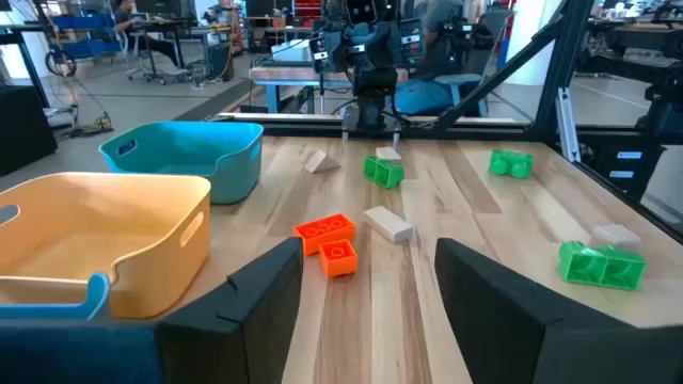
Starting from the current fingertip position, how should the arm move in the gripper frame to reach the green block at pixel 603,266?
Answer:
Head 24.0cm to the right, 12.2cm down and 19.1cm forward.
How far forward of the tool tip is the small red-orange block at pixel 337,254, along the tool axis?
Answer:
21.9cm along the approach axis.
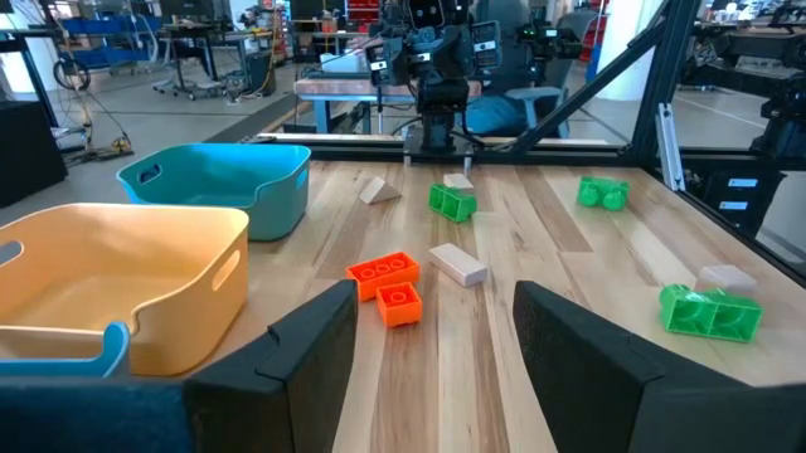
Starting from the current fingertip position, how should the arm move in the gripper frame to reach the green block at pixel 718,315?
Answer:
Head 24.6cm to the right, 12.3cm down and 19.2cm forward.
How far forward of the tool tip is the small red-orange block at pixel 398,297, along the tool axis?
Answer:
22.2cm along the approach axis.
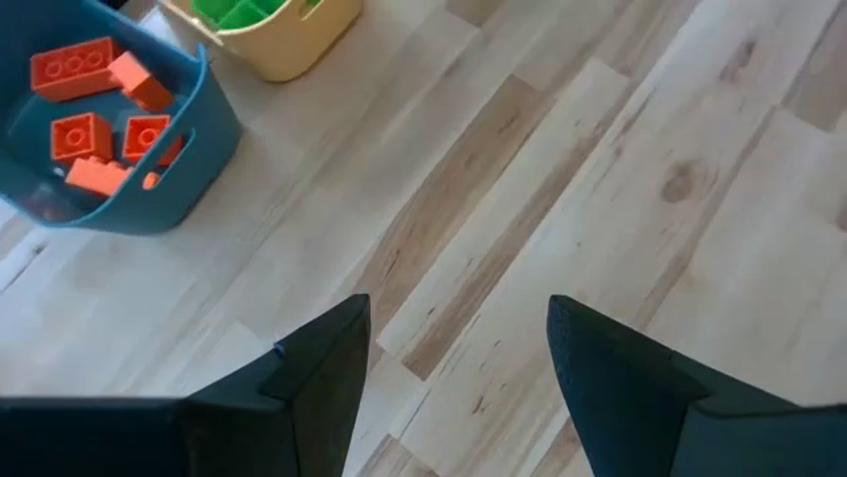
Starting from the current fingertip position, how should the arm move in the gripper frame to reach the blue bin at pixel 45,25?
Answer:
Head 31.7cm to the left, 10.2cm up and 28.2cm forward.
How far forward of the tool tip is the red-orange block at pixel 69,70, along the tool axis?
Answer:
26.8cm along the approach axis.
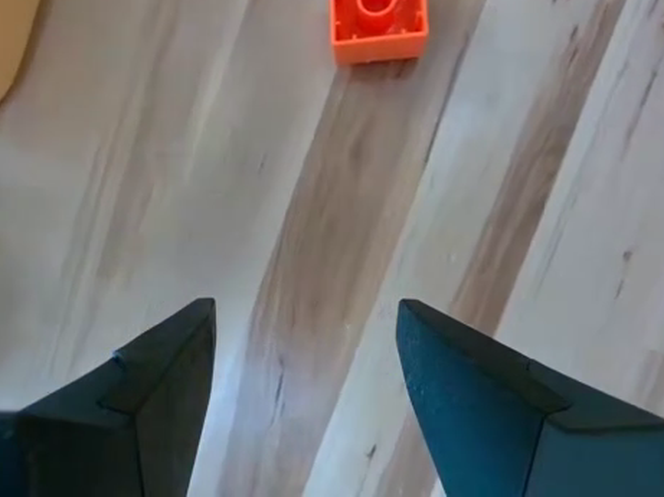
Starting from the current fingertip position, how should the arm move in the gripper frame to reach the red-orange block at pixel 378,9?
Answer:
Head 2.7cm to the right, 7.7cm up and 8.5cm forward.
